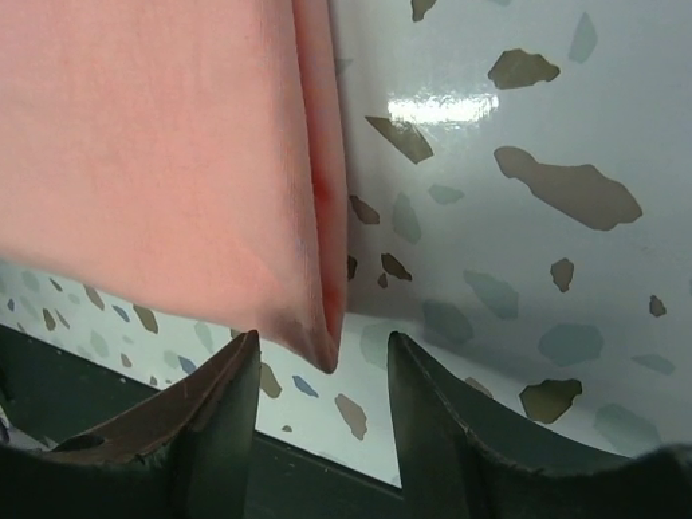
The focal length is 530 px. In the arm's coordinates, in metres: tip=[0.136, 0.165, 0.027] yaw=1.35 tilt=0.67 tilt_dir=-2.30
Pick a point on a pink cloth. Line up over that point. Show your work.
Pink cloth: pixel (121, 116)
Going straight down, the gripper lands at: (322, 342)
Offset right in the image ≈ -0.066 m
Offset up in the image ≈ 0.055 m
Image right, in the arm's axes = (cos(yaw), sin(yaw)) = (cos(1.35), sin(1.35)) = (0.219, 0.976)
Image up, in the arm's axes = (-sin(yaw), cos(yaw)) = (-0.976, 0.219)
Move = offset right · image right + offset up · image up = -0.066 · (0.219, 0.976) + 0.055 · (-0.976, 0.219) = (-0.068, -0.052) m
Goal = tip + move = (0.136, 0.165) + (-0.068, -0.052) = (0.068, 0.113) m
Distance to move = √((-0.068)² + (-0.052)²) = 0.086 m
Lined up to begin with (within 0.02 m)? 0.086 ≥ 0.02, so no
